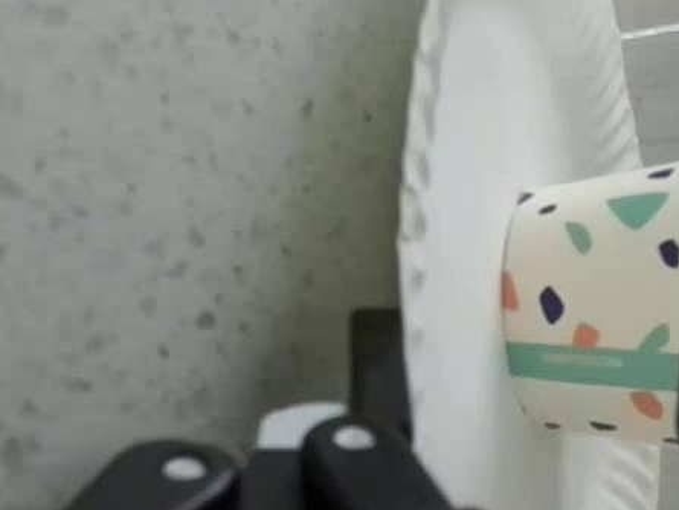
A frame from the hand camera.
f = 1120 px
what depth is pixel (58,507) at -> 119 mm, roughly.
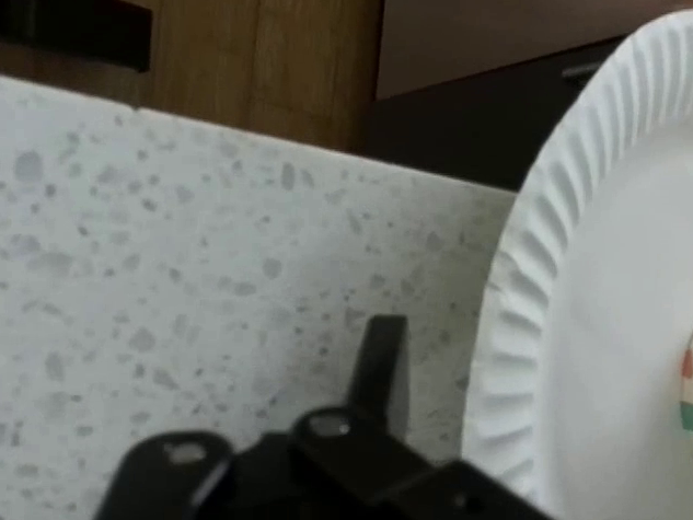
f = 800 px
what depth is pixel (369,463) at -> 108 mm, roughly.
